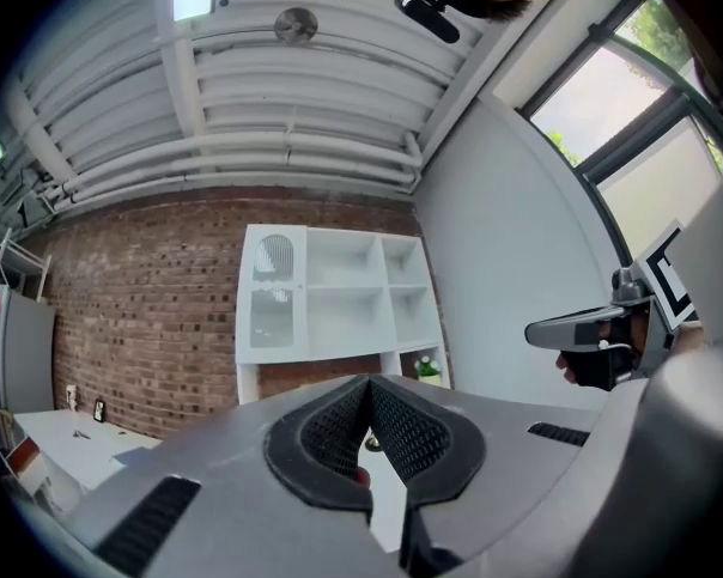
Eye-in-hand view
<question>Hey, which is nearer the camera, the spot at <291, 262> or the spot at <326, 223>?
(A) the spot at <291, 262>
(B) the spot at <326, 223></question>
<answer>A</answer>
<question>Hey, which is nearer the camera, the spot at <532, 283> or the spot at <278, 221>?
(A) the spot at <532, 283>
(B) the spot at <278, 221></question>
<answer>A</answer>
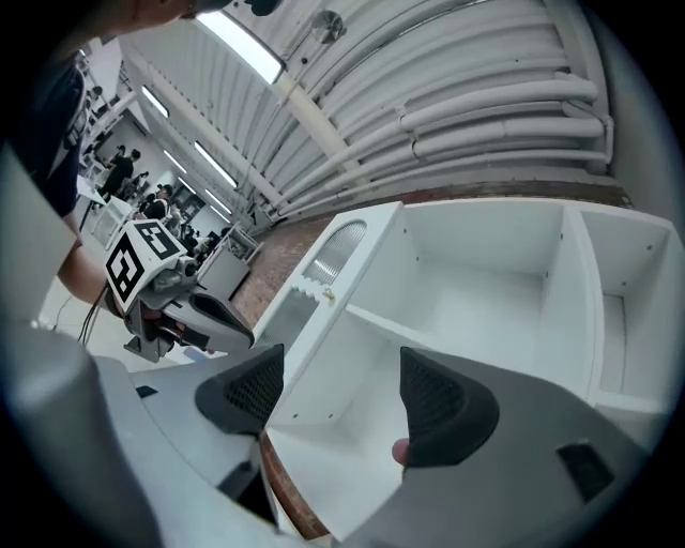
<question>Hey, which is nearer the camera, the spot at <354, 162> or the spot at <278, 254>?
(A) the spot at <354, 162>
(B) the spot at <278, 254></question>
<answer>A</answer>
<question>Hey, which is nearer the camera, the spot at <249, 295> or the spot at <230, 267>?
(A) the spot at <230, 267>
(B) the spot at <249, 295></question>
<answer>B</answer>
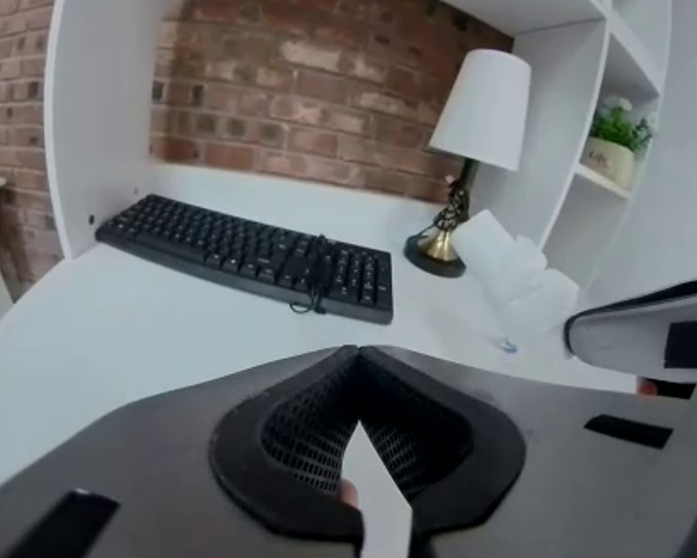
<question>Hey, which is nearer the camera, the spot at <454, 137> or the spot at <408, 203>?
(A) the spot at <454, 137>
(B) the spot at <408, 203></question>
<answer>A</answer>
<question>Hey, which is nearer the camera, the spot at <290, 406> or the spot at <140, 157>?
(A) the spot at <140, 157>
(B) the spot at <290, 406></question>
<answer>B</answer>
